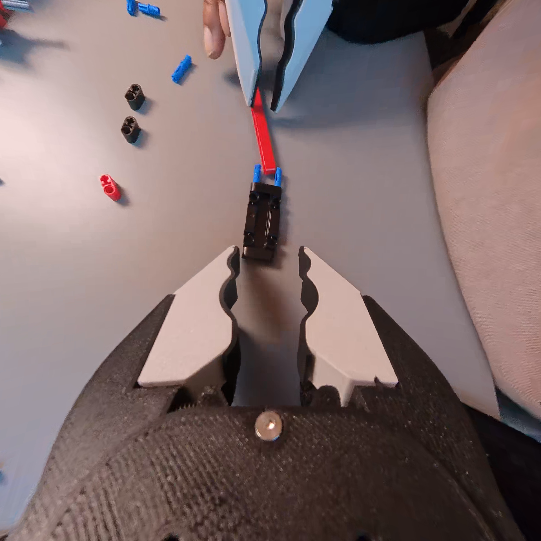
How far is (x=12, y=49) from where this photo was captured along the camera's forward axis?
0.162m

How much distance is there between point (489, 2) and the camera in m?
0.447

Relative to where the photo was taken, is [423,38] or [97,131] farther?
[423,38]

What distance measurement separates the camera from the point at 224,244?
0.160m

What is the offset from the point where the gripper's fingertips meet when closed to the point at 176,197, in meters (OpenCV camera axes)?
(-0.067, -0.037, 0.008)

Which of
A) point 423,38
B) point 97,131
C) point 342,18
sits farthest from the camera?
point 423,38

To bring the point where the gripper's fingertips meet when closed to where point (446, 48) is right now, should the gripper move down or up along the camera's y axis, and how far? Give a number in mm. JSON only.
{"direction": "up", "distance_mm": 212}

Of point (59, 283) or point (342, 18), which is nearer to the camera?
point (59, 283)

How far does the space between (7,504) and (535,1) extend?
0.428 meters

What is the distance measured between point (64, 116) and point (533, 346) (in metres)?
0.357

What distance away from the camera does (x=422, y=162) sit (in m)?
0.201

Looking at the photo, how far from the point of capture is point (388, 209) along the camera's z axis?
18.6cm

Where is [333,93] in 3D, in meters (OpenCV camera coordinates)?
(0.055, -0.155, 0.199)

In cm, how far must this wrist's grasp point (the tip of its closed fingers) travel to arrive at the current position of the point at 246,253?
1.7

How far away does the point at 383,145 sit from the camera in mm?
197

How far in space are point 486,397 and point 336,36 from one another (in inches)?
12.98

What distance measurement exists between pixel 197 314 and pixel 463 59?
28.2 centimetres

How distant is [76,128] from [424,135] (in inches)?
11.06

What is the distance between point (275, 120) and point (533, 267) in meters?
0.211

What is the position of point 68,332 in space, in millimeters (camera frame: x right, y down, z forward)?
(-120, 37, 135)

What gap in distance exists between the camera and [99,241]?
147 millimetres

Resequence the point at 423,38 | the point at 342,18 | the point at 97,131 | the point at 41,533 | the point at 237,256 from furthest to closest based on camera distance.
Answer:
the point at 423,38
the point at 342,18
the point at 97,131
the point at 237,256
the point at 41,533

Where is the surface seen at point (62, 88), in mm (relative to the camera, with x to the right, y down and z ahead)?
(-148, -130, 162)

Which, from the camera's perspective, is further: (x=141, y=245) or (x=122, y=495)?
(x=141, y=245)

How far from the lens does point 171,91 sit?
0.575 feet

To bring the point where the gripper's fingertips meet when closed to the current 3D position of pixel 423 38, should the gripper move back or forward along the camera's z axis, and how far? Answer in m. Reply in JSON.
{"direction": "forward", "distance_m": 0.075}

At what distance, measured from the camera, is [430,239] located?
18.7cm
